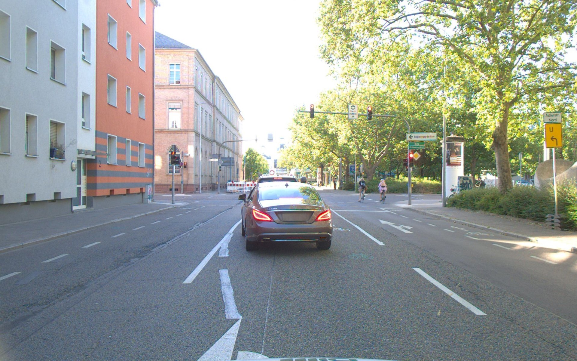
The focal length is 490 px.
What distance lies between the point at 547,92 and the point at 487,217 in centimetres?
597

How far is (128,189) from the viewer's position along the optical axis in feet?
87.3

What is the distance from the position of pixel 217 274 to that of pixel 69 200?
13.9 m

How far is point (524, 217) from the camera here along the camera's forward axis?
59.5ft

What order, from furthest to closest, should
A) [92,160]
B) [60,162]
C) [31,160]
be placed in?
[92,160], [60,162], [31,160]

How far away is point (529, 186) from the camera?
20.5 m

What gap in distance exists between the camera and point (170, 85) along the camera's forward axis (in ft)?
158

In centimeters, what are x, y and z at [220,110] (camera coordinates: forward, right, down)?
(6650, -997, -870)

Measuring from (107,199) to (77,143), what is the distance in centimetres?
455

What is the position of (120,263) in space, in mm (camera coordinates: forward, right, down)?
(9094, -3227, 1539)

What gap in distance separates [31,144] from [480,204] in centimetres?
1836

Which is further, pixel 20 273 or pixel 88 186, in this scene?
pixel 88 186

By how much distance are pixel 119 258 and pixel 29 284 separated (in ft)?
8.00

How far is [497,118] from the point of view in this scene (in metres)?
19.2

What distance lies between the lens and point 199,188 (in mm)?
50909

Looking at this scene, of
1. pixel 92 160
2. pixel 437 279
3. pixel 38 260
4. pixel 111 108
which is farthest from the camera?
pixel 111 108

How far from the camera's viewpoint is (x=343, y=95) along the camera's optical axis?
174ft

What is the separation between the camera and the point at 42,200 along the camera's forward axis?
55.7 ft

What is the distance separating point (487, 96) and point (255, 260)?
13.9m

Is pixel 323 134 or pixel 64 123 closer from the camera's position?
pixel 64 123

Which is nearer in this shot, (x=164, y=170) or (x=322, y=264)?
(x=322, y=264)

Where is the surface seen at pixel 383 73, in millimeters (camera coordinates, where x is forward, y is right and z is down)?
(28729, 5350, -5864)

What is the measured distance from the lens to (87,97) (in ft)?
69.8
